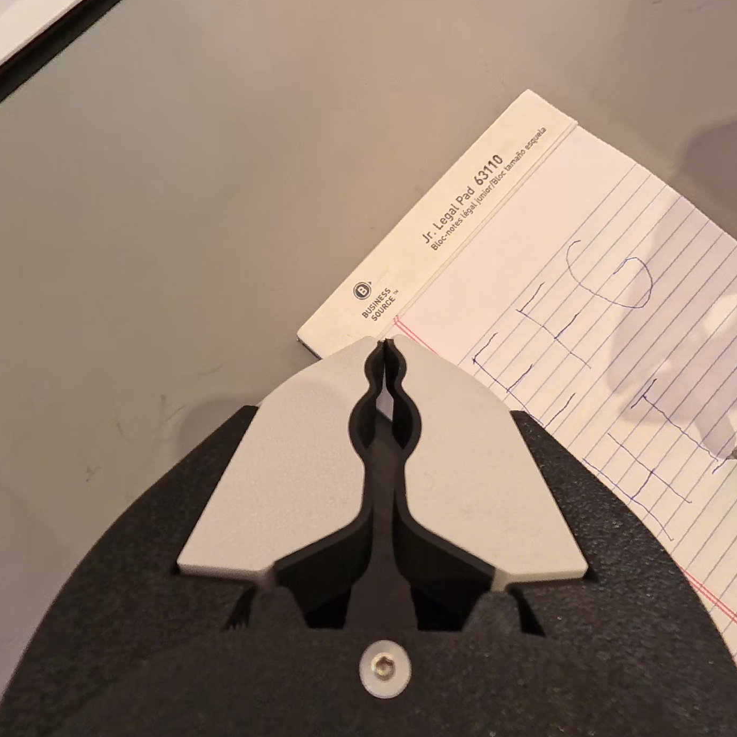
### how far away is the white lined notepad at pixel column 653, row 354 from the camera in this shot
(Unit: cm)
About 14.3 centimeters

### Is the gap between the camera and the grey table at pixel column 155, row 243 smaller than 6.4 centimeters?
No

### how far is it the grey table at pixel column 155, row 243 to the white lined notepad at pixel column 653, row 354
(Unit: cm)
About 18.0 centimeters

